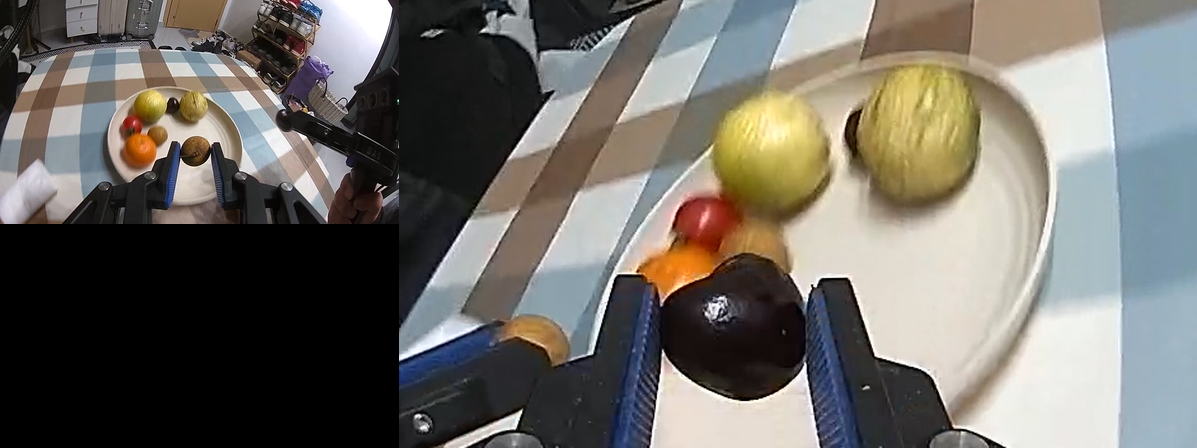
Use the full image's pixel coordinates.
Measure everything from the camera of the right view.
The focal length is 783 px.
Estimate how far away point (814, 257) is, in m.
0.308
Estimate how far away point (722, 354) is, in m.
0.112
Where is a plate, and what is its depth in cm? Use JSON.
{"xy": [1012, 241], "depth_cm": 25.2}
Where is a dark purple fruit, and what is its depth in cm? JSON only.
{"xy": [734, 330], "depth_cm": 11.4}
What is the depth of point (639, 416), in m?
0.082
